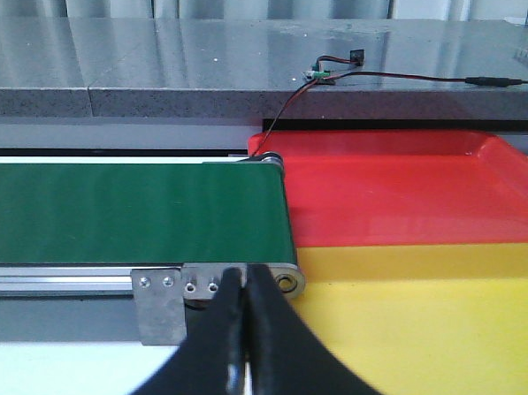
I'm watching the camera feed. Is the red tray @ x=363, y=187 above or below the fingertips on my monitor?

The red tray @ x=363, y=187 appears above the fingertips in the picture.

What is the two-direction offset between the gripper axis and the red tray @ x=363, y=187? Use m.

The alignment correction needed for the red tray @ x=363, y=187 in the gripper's frame is 0.14 meters to the right and 0.11 meters down.

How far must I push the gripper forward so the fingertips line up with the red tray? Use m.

The along-axis distance from the fingertips to the red tray works out to 0.38 meters.

